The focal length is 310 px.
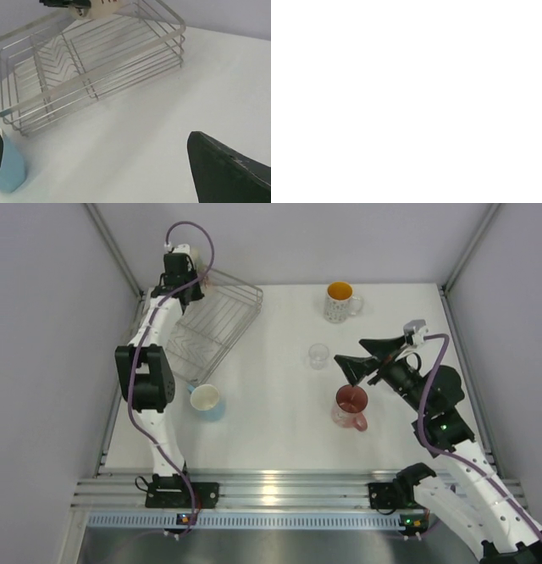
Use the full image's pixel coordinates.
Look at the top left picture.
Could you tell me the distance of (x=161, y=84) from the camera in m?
0.658

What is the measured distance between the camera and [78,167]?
0.555m

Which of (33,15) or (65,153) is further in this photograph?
(33,15)

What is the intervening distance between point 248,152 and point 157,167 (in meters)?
0.141

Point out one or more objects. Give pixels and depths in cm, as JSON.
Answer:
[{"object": "rack", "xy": [87, 61], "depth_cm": 78.4}]

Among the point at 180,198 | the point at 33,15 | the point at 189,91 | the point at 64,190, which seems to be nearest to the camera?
the point at 180,198

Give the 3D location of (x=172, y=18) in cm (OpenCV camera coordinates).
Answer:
(9.3, -20.9, 79.2)

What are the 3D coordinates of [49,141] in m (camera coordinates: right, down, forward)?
(-0.174, 0.081, 0.617)

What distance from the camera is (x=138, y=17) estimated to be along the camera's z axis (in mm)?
867

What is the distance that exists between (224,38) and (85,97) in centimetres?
33.4

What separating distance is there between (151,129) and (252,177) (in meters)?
0.484

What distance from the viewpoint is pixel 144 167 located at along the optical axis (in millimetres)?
525

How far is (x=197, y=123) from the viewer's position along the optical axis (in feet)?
1.852

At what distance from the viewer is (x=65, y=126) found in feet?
2.092

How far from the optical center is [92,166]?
21.63 inches

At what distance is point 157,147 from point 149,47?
19.5cm

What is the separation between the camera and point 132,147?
1.835 feet

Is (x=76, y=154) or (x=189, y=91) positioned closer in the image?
(x=76, y=154)
